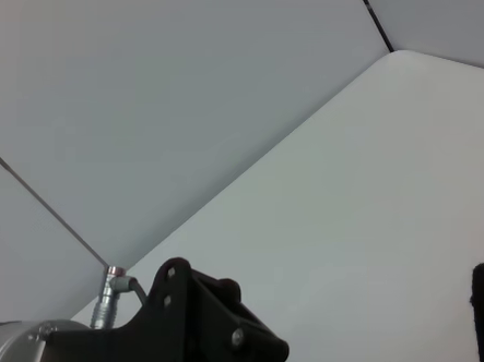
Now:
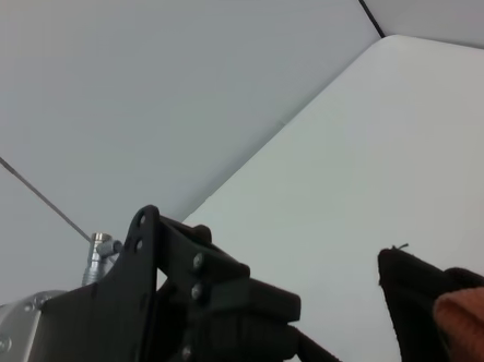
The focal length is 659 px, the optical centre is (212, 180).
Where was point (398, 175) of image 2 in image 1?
[402, 194]
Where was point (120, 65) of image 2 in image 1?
[123, 65]
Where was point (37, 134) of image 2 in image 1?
[35, 131]
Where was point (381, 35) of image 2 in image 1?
[391, 49]
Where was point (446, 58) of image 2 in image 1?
[456, 77]
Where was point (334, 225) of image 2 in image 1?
[334, 242]
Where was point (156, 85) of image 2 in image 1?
[159, 87]
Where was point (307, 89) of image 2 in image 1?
[312, 100]
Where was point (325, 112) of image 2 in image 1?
[329, 124]
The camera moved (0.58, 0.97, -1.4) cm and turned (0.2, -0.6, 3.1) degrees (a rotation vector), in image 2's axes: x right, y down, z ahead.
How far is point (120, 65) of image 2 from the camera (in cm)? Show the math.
Match in image 1: (123, 65)
Lens distortion: small
With the camera's turn undone = (123, 65) rotated by (-0.2, 0.6, -3.1) degrees = (124, 72)
Shift in y = 72 - 65 = 7 px, too small to triangulate
Depth by eye ≈ 69.7 cm
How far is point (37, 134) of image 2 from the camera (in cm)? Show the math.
Match in image 1: (35, 131)
Lens distortion: small
With the camera's turn undone = (35, 131) rotated by (-0.2, 0.6, -3.1) degrees = (40, 143)
Shift in y = 143 - 134 = 9 px, too small to triangulate
Depth by eye ≈ 69.0 cm
